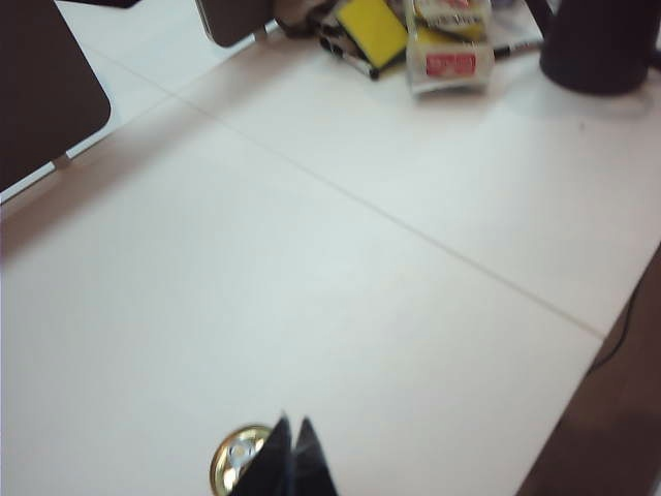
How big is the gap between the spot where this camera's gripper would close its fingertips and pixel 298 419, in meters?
0.354

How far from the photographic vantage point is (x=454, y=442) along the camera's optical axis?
1.320 feet

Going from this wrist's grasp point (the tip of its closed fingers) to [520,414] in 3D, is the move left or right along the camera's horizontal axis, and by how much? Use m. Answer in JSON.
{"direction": "right", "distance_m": 0.167}

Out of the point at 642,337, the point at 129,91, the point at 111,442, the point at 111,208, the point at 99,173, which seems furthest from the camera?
the point at 642,337

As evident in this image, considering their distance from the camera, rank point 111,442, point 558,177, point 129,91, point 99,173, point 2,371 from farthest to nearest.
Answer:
point 129,91 → point 99,173 → point 558,177 → point 2,371 → point 111,442

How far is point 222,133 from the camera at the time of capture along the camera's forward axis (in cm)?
69.9

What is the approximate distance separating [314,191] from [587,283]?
0.330m

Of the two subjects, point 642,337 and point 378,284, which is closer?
point 378,284

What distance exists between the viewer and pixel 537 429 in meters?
0.402

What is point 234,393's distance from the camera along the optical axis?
0.449 m

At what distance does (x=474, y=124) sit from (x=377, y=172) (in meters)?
0.160

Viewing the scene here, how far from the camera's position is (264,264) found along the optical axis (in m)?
0.541

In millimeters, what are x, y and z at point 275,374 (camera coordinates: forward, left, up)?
(457, 62, -122)

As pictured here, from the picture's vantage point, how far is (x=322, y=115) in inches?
27.65

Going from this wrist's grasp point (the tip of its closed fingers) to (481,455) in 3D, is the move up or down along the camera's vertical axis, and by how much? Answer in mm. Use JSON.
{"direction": "down", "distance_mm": 134}

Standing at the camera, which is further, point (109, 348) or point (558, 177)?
point (558, 177)

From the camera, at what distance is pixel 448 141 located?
638 millimetres

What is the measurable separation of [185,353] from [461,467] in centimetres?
28.3

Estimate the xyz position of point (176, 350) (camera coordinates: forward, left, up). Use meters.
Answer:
(0.484, 0.168, -0.105)

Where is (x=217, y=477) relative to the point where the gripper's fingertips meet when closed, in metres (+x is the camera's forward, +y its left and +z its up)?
(0.208, 0.069, -0.109)

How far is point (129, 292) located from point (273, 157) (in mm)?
259

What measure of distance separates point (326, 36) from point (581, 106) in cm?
40.8

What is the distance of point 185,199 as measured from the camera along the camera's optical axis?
0.620 meters

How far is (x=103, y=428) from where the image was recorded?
1.448ft

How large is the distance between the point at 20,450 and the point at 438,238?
18.46 inches

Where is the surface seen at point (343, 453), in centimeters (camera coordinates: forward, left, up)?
(40.6, -0.4, -17.6)

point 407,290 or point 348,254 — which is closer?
point 407,290
